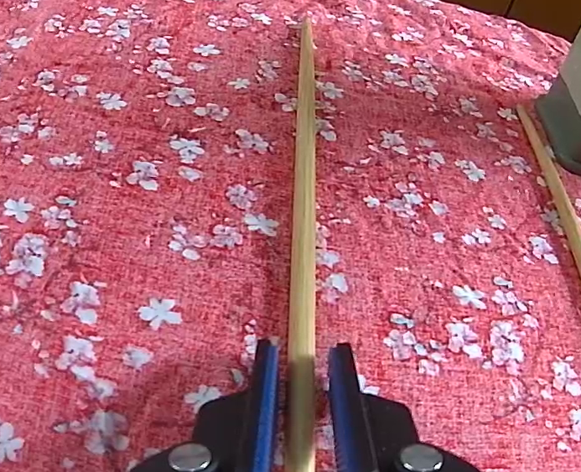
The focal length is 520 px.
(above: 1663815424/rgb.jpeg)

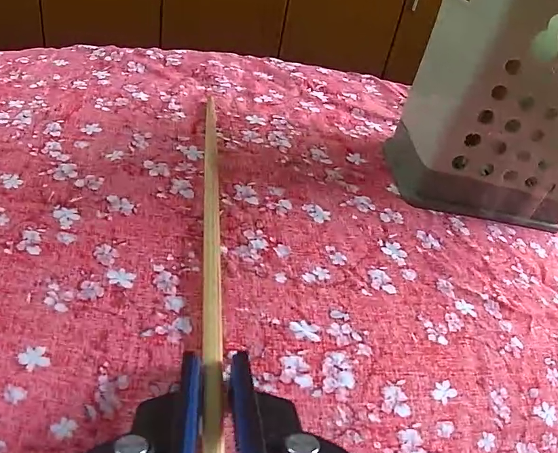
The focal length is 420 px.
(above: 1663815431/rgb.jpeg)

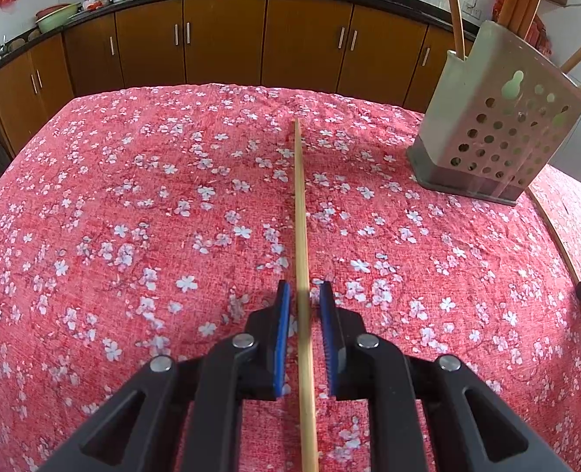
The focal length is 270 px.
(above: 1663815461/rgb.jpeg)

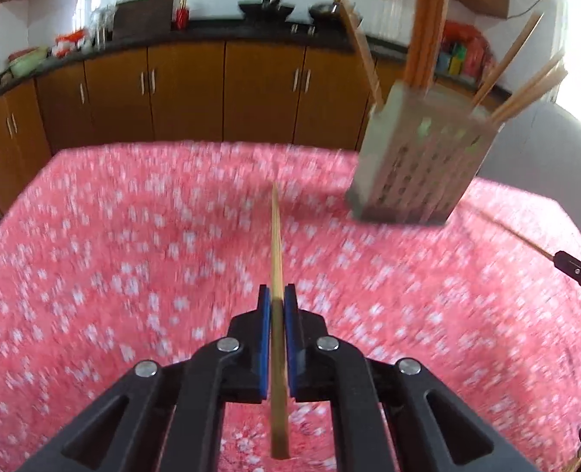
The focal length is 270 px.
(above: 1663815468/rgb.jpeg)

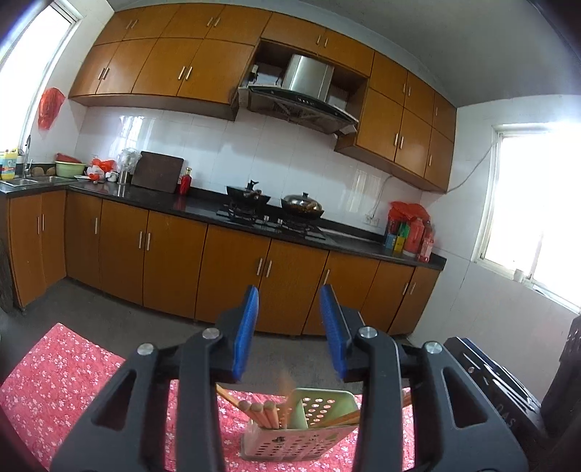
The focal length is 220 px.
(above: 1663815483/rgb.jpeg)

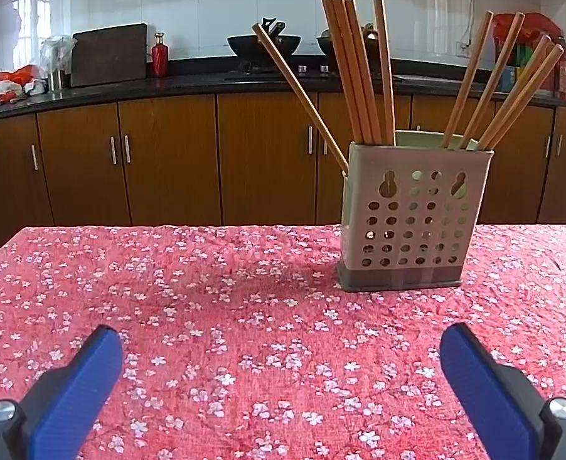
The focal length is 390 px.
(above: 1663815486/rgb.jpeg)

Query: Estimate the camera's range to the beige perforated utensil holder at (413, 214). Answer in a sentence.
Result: By my estimate, the beige perforated utensil holder at (413, 214) is 13.0 inches from the camera.
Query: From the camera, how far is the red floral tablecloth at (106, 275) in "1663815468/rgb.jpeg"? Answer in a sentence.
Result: The red floral tablecloth at (106, 275) in "1663815468/rgb.jpeg" is at a depth of 6.9 inches.
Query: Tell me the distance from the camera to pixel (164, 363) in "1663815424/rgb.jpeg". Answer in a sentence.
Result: Measured from the camera, pixel (164, 363) in "1663815424/rgb.jpeg" is 5.0 inches away.
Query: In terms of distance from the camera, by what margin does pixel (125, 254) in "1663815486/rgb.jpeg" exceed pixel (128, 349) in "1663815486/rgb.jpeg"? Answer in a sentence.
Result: Depth-wise, pixel (125, 254) in "1663815486/rgb.jpeg" exceeds pixel (128, 349) in "1663815486/rgb.jpeg" by 5.6 inches.
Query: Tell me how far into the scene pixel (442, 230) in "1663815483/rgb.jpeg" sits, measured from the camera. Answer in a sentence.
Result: Pixel (442, 230) in "1663815483/rgb.jpeg" appears at a camera distance of 69.2 inches.
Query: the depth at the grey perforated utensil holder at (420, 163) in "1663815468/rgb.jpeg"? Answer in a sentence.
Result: The grey perforated utensil holder at (420, 163) in "1663815468/rgb.jpeg" lies at roughly 8.6 inches from the camera.
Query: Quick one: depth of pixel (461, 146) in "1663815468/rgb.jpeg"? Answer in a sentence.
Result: The camera's distance to pixel (461, 146) in "1663815468/rgb.jpeg" comes out to 8.0 inches.
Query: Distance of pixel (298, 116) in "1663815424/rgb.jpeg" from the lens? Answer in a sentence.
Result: Relative to the camera, pixel (298, 116) in "1663815424/rgb.jpeg" sits at a depth of 7.6 inches.
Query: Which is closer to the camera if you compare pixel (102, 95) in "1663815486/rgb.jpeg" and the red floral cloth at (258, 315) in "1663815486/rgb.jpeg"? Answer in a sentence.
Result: Of pixel (102, 95) in "1663815486/rgb.jpeg" and the red floral cloth at (258, 315) in "1663815486/rgb.jpeg", the one in front from the camera's view is the red floral cloth at (258, 315) in "1663815486/rgb.jpeg".
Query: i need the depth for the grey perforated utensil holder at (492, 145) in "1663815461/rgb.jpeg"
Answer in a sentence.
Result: The range from the camera to the grey perforated utensil holder at (492, 145) in "1663815461/rgb.jpeg" is 6.1 inches.
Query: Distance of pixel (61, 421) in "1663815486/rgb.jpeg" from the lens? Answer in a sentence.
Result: In camera coordinates, pixel (61, 421) in "1663815486/rgb.jpeg" has a depth of 2.7 inches.
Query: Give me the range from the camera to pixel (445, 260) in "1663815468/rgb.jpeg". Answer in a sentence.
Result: Relative to the camera, pixel (445, 260) in "1663815468/rgb.jpeg" sits at a depth of 9.6 inches.
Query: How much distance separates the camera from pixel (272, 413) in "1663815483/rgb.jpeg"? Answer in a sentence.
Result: The z-distance from the camera to pixel (272, 413) in "1663815483/rgb.jpeg" is 4.4 inches.
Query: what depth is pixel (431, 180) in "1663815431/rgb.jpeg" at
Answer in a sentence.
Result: The range from the camera to pixel (431, 180) in "1663815431/rgb.jpeg" is 8.0 inches.
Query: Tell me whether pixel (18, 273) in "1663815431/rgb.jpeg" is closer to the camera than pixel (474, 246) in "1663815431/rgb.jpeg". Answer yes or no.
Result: yes
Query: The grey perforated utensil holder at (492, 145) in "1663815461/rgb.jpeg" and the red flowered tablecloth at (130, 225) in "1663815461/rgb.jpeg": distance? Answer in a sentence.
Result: Measured in 3D, the distance from the grey perforated utensil holder at (492, 145) in "1663815461/rgb.jpeg" to the red flowered tablecloth at (130, 225) in "1663815461/rgb.jpeg" is 10.3 inches.
